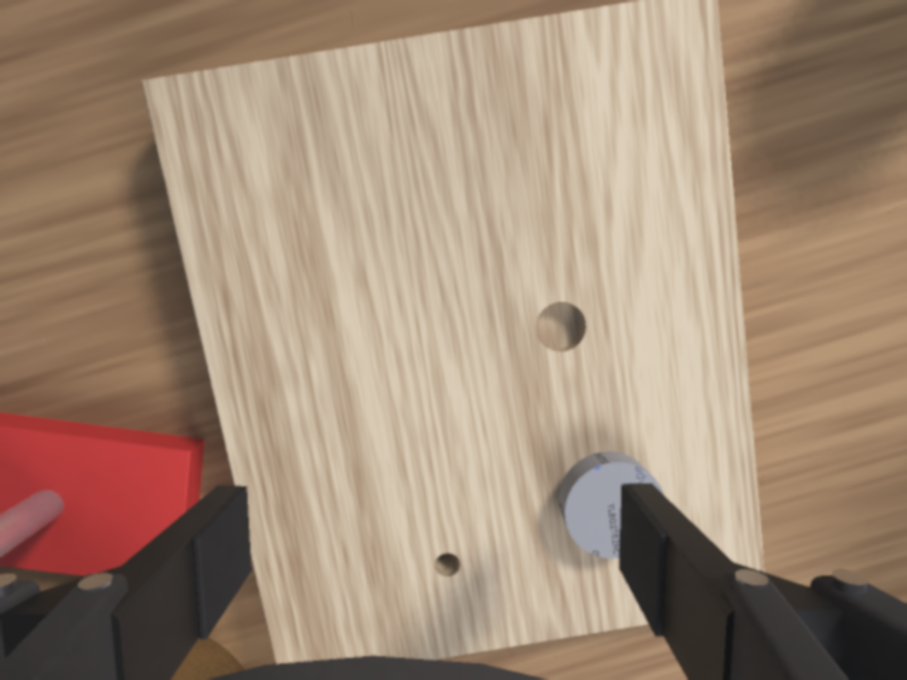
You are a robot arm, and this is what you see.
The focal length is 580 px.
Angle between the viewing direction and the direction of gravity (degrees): 9°
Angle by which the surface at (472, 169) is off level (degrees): 0°
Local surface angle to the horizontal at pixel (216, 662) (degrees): 77°
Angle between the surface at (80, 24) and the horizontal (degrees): 0°
